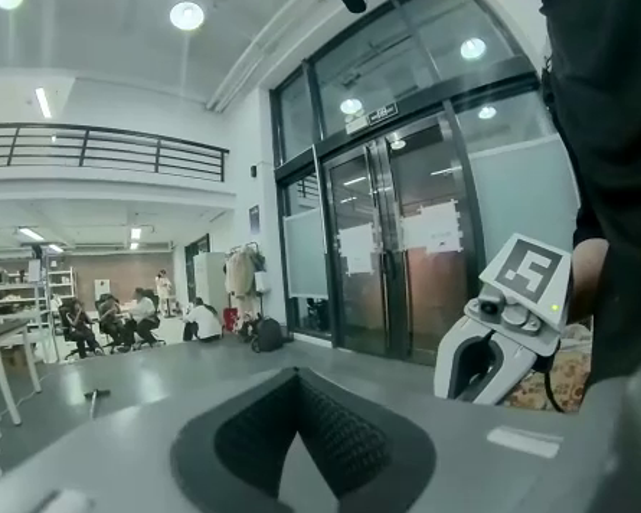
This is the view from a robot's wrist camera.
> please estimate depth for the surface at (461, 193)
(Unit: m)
The camera is 1.815 m from the surface at (461, 193).
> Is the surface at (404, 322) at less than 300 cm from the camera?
yes
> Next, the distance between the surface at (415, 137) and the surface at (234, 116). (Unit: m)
Looks like 3.861 m.
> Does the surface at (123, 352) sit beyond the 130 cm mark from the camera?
yes
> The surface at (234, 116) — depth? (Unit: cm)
Somewhere near 399.7 cm.
